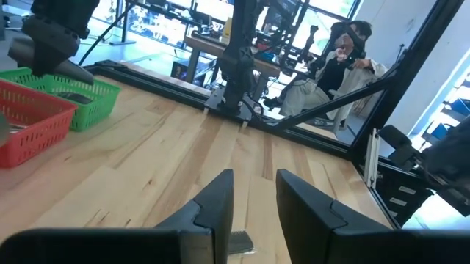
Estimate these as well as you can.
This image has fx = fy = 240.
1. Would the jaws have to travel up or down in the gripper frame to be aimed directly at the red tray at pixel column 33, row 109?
down
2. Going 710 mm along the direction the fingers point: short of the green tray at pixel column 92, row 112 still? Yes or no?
no
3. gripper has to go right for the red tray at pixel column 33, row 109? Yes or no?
no
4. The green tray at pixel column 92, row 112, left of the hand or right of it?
left
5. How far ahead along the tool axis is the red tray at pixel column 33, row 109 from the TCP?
251 mm
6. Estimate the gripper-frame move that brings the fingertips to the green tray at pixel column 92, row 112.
left by 253 mm, down by 46 mm, forward by 287 mm
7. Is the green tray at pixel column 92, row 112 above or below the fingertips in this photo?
above
